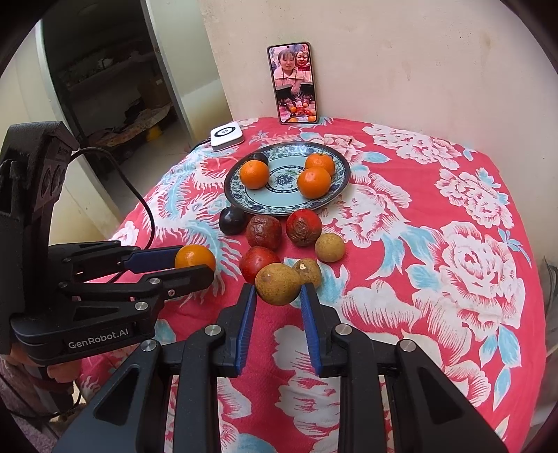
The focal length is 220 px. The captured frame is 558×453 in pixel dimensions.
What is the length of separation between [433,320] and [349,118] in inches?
14.03

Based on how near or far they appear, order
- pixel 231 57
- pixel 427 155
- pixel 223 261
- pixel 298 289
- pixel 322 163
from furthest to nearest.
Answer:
pixel 231 57 → pixel 427 155 → pixel 322 163 → pixel 223 261 → pixel 298 289

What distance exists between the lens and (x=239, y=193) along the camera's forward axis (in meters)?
0.244

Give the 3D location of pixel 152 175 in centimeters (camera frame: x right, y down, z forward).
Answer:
(-111.1, -51.6, 158.8)

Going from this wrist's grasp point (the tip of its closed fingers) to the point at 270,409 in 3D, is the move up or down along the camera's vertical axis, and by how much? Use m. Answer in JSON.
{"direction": "down", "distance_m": 0.079}

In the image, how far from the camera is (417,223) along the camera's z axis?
0.592ft

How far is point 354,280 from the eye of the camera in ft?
0.518

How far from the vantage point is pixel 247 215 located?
0.213 metres

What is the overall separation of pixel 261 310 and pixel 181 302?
0.245 feet

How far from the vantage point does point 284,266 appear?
121 millimetres

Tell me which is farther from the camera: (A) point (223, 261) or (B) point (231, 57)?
(B) point (231, 57)

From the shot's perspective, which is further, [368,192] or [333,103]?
[333,103]

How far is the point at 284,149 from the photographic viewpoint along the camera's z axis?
0.954 ft

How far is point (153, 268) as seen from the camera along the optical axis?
6.07 inches

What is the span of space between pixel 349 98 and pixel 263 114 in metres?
0.186

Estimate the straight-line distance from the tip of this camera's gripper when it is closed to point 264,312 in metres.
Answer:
0.036

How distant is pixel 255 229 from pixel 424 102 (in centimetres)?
35.2

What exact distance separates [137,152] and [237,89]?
2622 mm

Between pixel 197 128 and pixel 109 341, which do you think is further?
pixel 197 128

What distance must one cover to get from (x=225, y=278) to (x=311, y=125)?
0.315 metres

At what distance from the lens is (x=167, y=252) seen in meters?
0.160

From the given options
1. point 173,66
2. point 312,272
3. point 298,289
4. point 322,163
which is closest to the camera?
point 298,289

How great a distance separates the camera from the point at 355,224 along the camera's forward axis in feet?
0.638

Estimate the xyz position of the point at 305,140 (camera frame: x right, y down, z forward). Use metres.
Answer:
(0.041, -0.151, 0.320)

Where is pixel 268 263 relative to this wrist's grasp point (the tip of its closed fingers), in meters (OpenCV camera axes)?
(-0.009, -0.016, 0.024)

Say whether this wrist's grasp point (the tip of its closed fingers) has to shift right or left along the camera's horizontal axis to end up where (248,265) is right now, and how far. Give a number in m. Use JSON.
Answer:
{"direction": "left", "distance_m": 0.024}

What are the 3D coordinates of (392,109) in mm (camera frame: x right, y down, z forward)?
(197, -218, 290)
